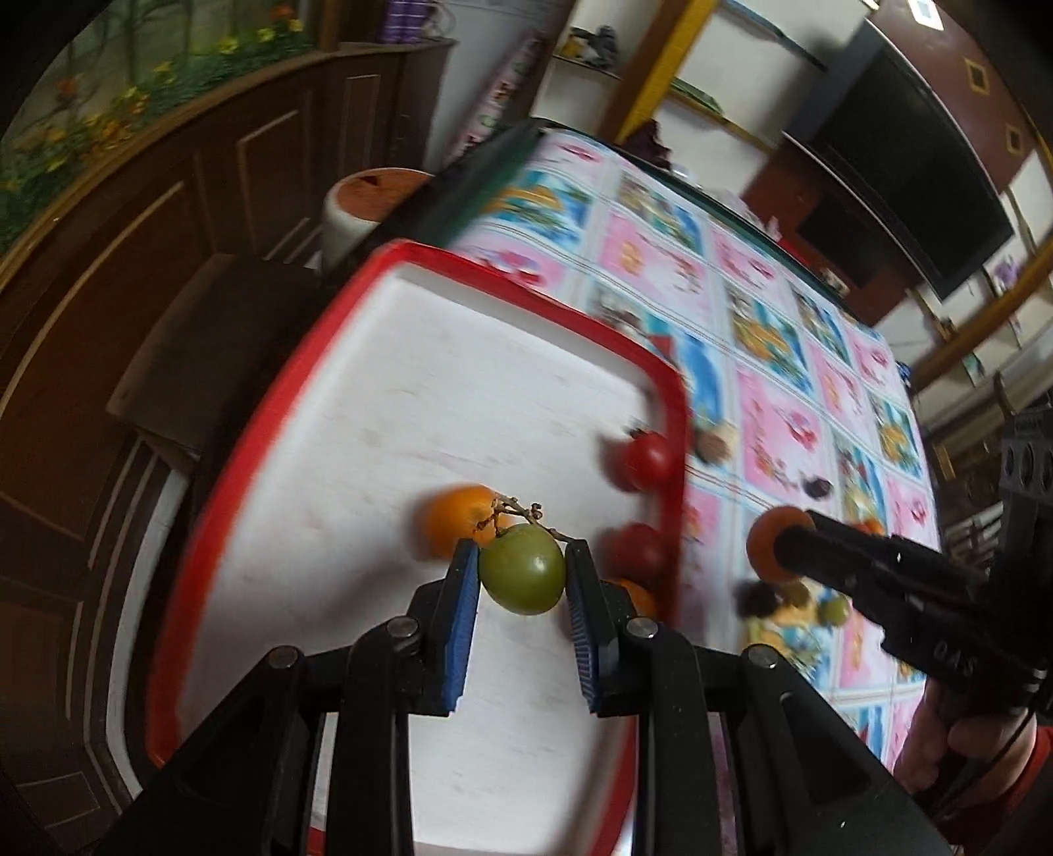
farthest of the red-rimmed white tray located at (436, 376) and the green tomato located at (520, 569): The red-rimmed white tray
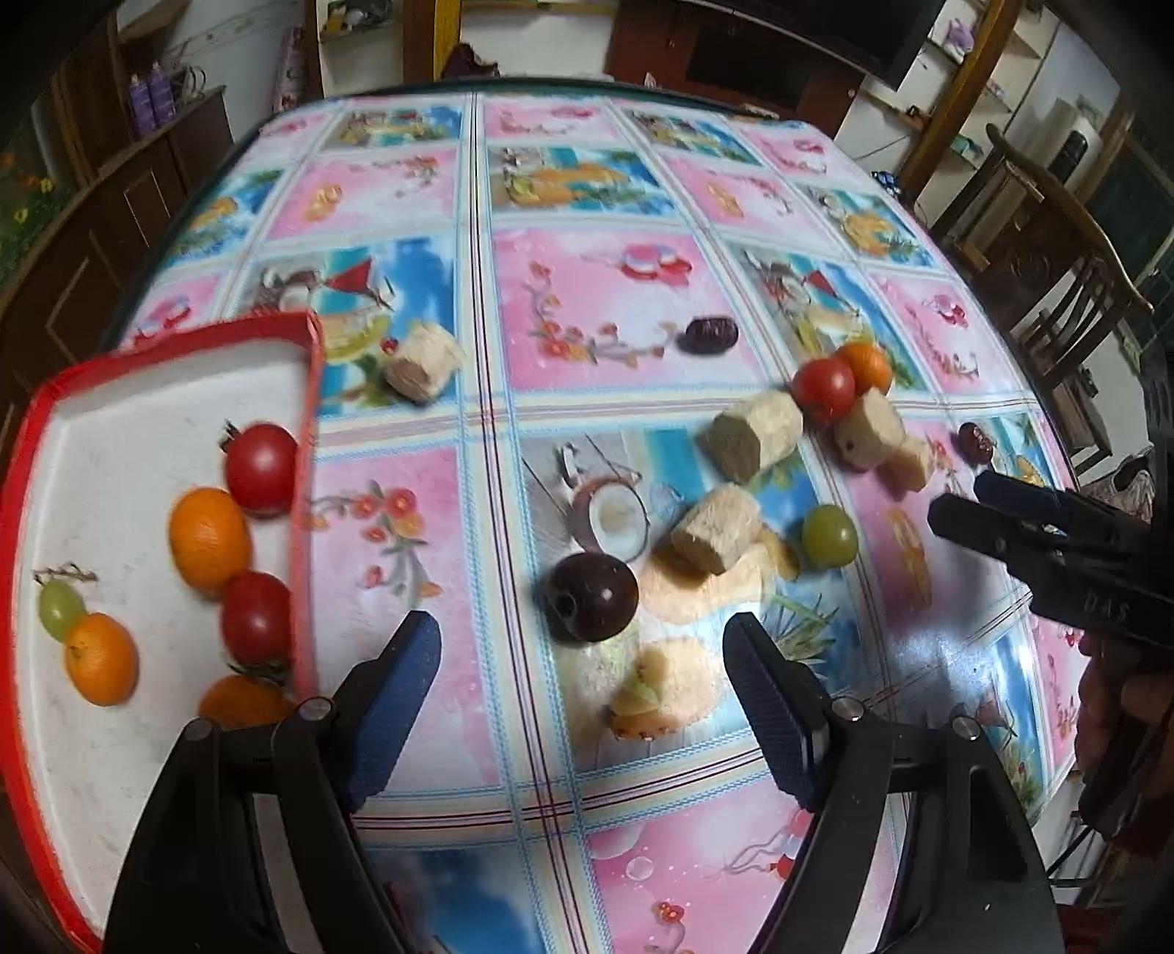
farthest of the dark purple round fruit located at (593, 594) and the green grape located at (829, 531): The green grape
